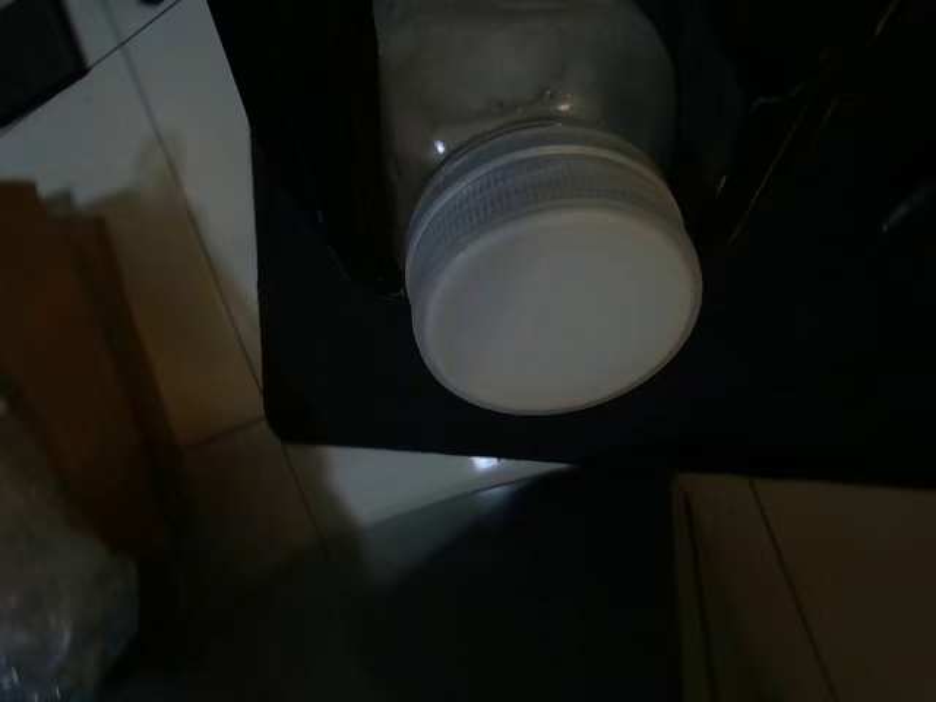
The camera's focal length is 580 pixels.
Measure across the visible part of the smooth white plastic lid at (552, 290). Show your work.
Real size ≈ 3.5 cm
Edges: (496, 145), (597, 402)
Size in pixels = √((597 − 496)² + (402 − 145)²) = 276 px
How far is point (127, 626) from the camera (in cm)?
59.5
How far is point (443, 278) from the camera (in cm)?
6.4
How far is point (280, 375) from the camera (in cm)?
84.8
